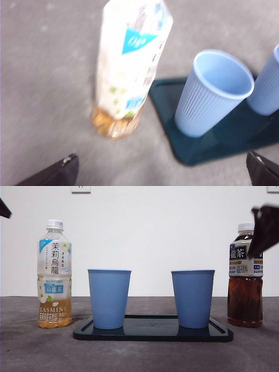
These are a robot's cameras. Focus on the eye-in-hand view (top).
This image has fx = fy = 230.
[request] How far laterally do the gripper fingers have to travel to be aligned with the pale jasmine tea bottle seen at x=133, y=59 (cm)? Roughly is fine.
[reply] left by 3
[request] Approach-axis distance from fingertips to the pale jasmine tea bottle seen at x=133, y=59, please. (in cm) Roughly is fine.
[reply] 10
